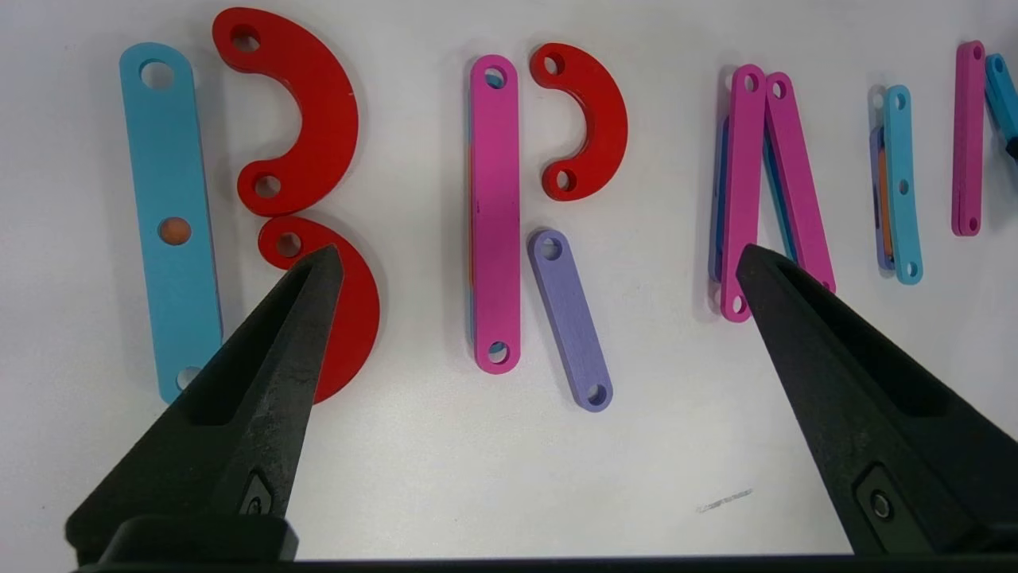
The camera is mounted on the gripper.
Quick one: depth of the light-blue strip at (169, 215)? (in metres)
0.17 m
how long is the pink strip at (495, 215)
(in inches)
5 in
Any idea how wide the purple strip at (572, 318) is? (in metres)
0.02 m
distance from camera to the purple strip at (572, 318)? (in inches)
9 in
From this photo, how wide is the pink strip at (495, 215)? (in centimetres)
2 cm
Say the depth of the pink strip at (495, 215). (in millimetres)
212 mm
